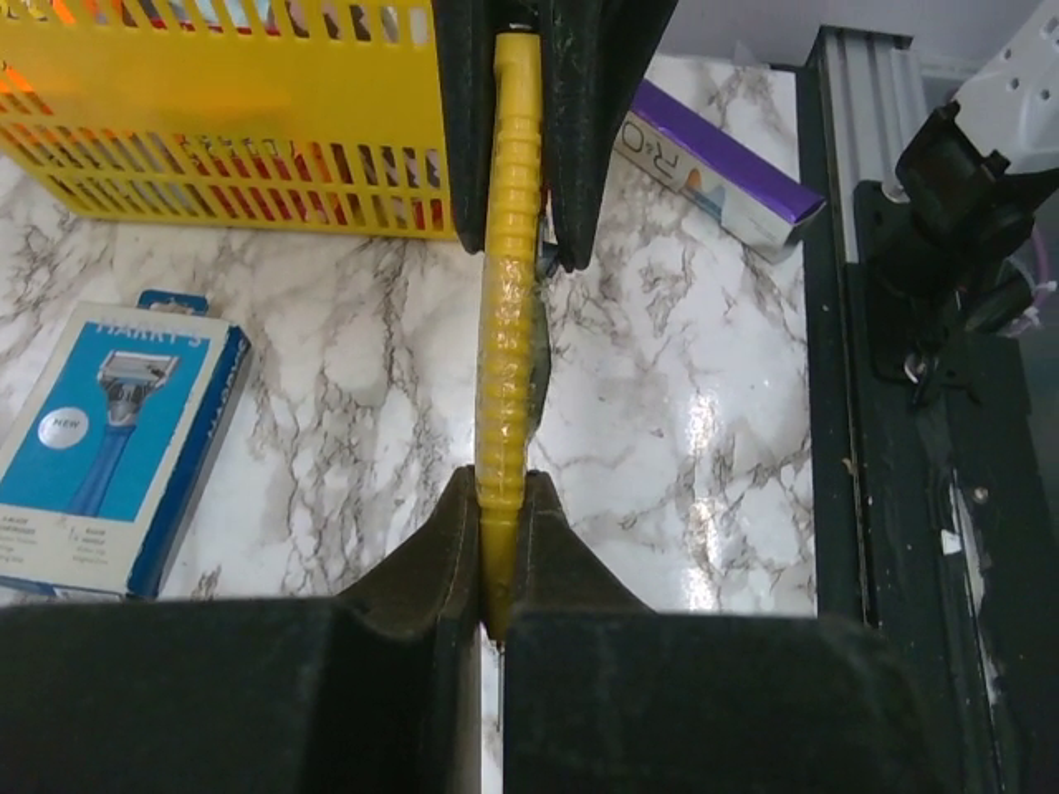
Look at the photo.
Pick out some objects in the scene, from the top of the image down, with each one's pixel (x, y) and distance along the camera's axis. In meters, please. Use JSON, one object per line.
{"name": "yellow plastic basket", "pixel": [298, 114], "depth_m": 0.401}
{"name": "purple toothpaste box", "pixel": [755, 202], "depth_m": 0.499}
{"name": "blue razor box", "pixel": [108, 457], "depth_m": 0.407}

